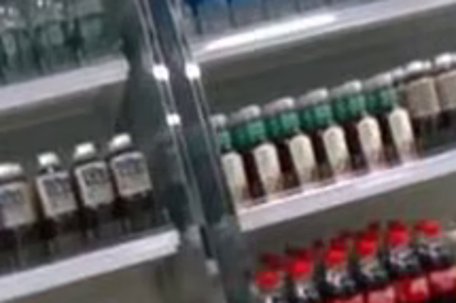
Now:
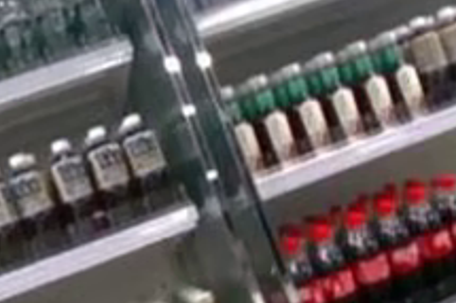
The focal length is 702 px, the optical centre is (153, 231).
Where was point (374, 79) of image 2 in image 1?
[366, 119]
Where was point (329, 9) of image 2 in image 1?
[327, 45]
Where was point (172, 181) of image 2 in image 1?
[156, 204]
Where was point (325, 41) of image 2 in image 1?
[321, 76]
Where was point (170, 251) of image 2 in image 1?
[149, 273]
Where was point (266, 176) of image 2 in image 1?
[250, 207]
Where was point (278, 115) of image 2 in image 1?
[268, 147]
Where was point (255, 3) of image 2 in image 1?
[255, 32]
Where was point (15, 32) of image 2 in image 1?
[13, 41]
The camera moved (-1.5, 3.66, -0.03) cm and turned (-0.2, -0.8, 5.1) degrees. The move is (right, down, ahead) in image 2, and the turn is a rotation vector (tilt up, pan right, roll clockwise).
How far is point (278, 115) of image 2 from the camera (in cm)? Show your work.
In image 1: (268, 147)
Lens distortion: small
With the camera's turn undone = (268, 147) rotated by (0.2, 0.8, -5.1) degrees = (270, 134)
Shift in y = 134 − 115 = 19 px
Pixels from centre = 134 − 231 = -97 px
Depth = (focal length × move down − pixels from centre × move ahead) ÷ shift = (702 × 3.66 − (-97) × (-0.03)) ÷ 19 = (2569.32 − 2.91) ÷ 19 = 2566.41 ÷ 19 = 135.1 cm
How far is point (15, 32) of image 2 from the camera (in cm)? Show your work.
In image 1: (13, 41)
Lens distortion: small
With the camera's turn undone = (13, 41) rotated by (0.2, 0.8, -5.1) degrees = (7, 52)
Shift in y = 52 − 32 = 20 px
Pixels from centre = 52 − 231 = -179 px
Depth = (focal length × move down − pixels from centre × move ahead) ÷ shift = (702 × 3.66 − (-179) × (-0.03)) ÷ 20 = (2569.32 − 5.37) ÷ 20 = 2563.95 ÷ 20 = 128.2 cm
